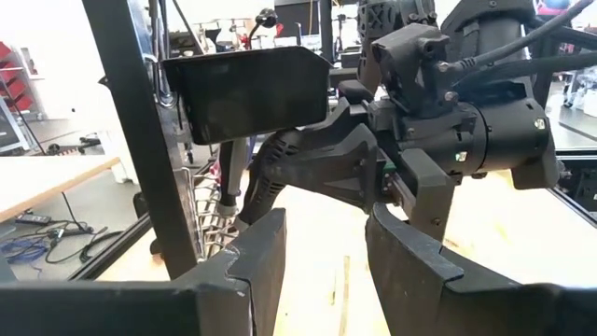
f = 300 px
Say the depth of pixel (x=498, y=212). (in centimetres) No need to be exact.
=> 54 centimetres
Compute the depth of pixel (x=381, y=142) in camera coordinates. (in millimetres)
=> 217 millimetres
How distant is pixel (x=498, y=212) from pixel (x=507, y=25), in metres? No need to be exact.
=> 0.42 metres
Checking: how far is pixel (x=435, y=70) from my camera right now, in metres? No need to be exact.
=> 0.18 metres
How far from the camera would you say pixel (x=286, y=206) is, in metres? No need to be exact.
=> 0.61 metres
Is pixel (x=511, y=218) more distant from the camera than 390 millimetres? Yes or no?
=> yes
